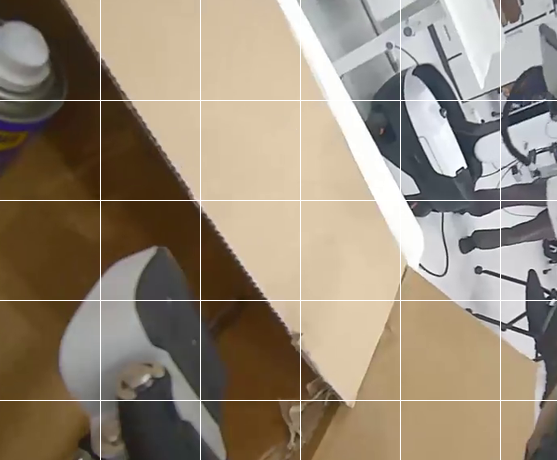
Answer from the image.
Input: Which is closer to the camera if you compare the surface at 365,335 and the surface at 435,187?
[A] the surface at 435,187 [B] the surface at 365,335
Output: B
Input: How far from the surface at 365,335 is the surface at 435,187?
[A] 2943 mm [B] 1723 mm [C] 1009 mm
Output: B
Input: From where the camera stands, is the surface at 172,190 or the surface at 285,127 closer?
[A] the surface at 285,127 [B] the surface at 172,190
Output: A
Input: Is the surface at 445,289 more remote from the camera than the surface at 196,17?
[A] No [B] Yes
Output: B
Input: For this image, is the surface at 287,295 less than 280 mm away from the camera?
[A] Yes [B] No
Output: A
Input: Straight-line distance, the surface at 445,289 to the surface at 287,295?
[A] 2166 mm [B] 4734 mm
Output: A
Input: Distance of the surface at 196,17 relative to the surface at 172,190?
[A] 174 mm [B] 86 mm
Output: A
